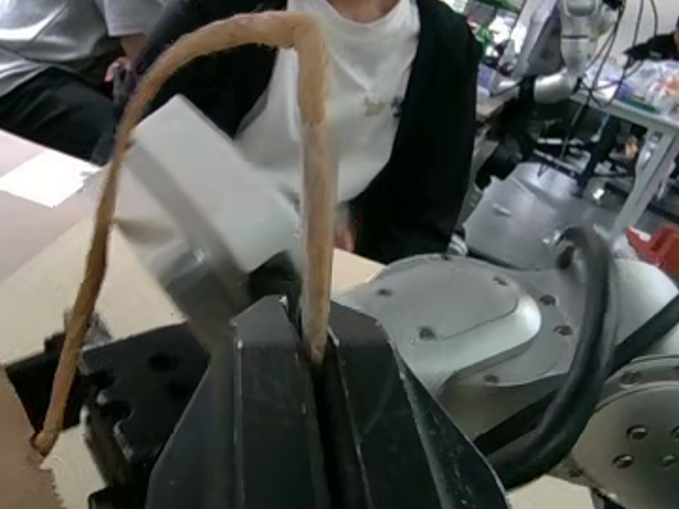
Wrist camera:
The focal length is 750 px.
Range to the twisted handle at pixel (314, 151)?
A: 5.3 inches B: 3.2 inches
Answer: B
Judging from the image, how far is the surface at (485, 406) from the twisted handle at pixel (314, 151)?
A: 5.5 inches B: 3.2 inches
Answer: A
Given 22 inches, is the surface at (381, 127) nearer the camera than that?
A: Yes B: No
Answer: B
